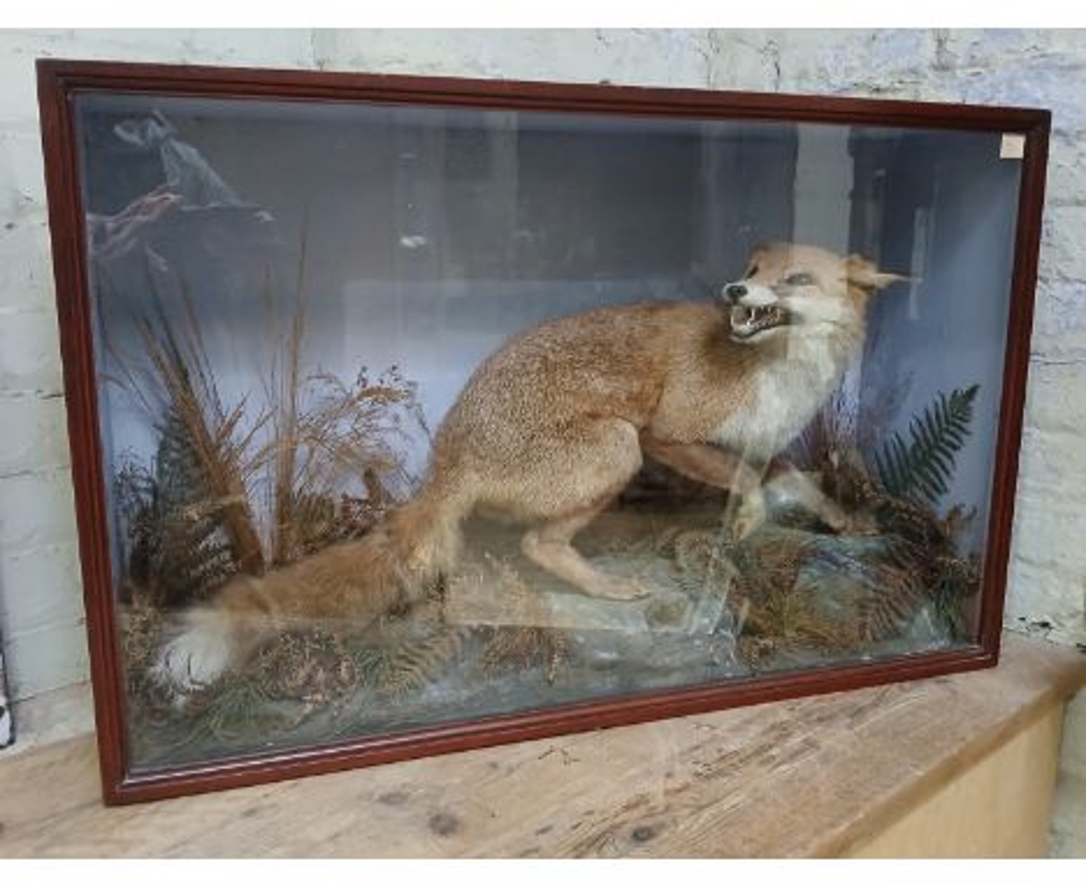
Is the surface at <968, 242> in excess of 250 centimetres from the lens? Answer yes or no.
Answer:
no
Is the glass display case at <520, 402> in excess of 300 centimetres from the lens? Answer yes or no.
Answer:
no
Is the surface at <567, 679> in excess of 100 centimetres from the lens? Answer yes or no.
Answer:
yes
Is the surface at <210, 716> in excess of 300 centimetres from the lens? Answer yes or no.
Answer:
no
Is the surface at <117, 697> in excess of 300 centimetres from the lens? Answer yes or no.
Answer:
no
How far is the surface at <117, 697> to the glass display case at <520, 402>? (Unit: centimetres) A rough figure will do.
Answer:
53
